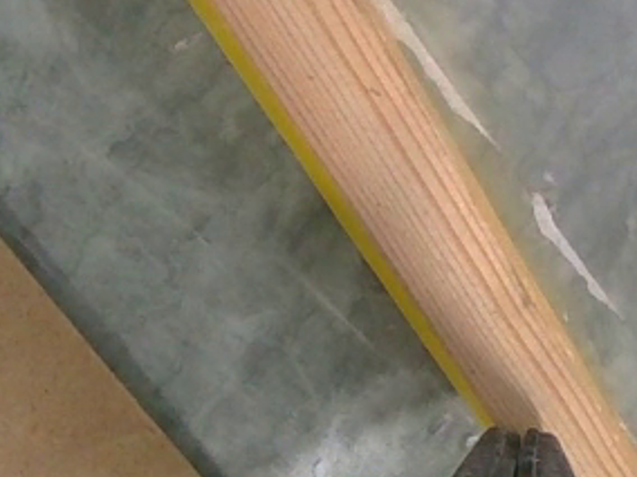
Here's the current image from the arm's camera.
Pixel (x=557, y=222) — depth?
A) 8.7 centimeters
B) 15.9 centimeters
B

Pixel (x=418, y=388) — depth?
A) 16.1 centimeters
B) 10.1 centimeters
A

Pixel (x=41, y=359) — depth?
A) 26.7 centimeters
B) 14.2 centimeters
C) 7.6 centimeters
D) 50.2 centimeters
B

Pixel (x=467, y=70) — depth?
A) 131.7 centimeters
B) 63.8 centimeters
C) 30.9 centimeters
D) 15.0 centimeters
D

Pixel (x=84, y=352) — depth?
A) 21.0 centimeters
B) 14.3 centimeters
B

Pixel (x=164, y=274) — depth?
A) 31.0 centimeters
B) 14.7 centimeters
B

